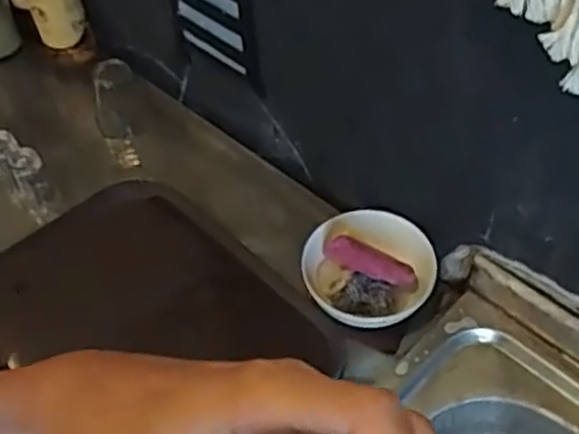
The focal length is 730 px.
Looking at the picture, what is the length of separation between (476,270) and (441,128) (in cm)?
16.1

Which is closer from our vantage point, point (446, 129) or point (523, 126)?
point (523, 126)

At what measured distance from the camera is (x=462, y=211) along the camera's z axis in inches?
31.35

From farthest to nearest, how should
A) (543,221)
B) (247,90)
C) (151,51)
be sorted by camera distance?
(151,51) → (247,90) → (543,221)

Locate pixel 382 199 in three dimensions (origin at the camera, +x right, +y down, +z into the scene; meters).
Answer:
(0.116, -0.022, 0.890)

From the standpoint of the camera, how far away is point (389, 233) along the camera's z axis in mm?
821

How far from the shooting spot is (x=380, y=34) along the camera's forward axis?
77.8 centimetres

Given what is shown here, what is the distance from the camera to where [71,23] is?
109.2 centimetres

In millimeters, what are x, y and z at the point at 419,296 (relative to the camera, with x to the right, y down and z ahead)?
(149, 91, 814)

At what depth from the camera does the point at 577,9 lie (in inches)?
17.86

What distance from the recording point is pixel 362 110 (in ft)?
2.808

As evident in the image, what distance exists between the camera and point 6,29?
114.8cm

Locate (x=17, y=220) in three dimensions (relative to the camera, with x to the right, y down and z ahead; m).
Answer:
(-0.366, 0.007, 1.041)

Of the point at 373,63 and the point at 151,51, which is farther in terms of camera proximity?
the point at 151,51

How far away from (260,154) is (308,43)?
220mm

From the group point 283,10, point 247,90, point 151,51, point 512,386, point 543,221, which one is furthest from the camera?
point 151,51

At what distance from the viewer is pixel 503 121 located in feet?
2.375

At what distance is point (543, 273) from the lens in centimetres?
72.9

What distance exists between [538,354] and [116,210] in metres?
0.553

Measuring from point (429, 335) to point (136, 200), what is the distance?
419 mm

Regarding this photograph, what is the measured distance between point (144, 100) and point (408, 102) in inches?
16.77

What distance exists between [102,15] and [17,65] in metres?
0.150
